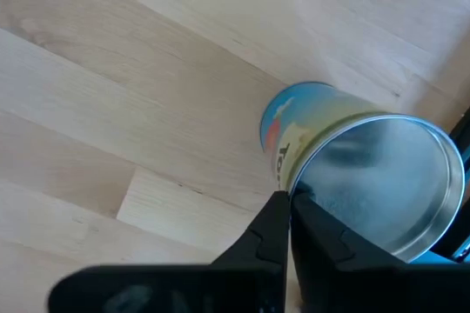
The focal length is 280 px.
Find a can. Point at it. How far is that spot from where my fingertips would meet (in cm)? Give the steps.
Where the fingertips would meet: pixel (294, 202), depth ≈ 10.9 cm
Can: pixel (374, 162), depth ≈ 12.3 cm
Forward = object depth − fingertip depth = 12.3 − 10.9 = 1.4 cm
Right of the fingertips ≈ 3.6 cm
Down from the fingertips ≈ -1.5 cm
Straight-line distance = √(forward² + right² + down²) = √(1.4² + 3.6² + (-1.5)²) = 4.1 cm
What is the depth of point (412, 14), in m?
0.171
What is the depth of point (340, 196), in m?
0.123
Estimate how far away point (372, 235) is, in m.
0.126
